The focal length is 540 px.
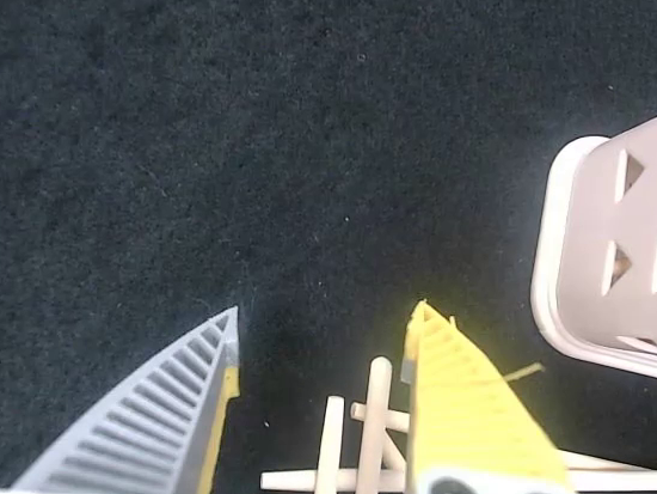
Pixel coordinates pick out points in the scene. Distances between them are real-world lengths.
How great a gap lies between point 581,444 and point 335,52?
0.466 feet

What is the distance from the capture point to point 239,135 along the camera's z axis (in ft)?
0.517

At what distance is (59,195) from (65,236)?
0.44 inches

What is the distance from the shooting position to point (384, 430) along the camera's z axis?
0.151 metres

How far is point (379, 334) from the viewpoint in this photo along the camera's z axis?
160 millimetres

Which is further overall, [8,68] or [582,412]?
[582,412]

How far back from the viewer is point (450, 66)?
0.585 ft

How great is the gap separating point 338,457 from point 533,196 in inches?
3.99

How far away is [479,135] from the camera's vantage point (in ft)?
0.581

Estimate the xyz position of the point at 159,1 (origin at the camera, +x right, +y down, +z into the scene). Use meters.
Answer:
(-0.049, -0.072, 0.157)

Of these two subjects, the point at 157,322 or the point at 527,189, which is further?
the point at 527,189

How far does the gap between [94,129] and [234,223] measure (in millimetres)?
46

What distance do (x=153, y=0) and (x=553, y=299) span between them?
0.149 meters

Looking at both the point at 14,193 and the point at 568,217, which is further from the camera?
the point at 568,217

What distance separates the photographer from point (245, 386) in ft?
0.486

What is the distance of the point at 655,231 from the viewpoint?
137 millimetres

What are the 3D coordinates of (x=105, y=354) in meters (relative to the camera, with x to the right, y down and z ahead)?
(-0.058, 0.028, 0.141)

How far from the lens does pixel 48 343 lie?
0.138 meters

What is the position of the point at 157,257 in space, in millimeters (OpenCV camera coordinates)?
(-47, 3, 147)

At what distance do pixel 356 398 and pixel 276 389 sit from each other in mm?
23

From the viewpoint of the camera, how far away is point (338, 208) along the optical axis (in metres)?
0.162
